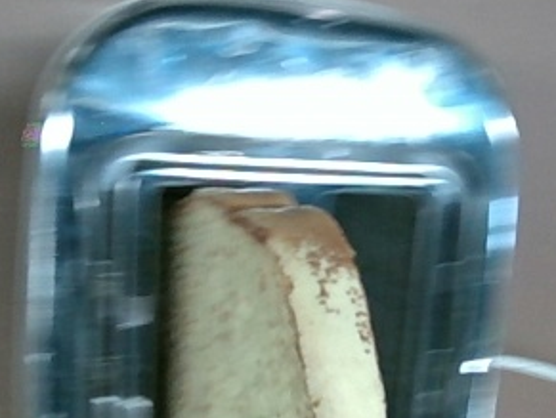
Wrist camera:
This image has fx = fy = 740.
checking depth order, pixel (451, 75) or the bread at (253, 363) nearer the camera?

bread at (253, 363)

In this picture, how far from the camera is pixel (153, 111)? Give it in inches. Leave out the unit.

8.4

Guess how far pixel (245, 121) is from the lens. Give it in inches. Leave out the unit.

8.6

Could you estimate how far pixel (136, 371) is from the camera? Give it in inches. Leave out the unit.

8.9

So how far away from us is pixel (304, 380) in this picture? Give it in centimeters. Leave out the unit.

14.9

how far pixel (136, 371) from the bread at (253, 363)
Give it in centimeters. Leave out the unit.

7.1

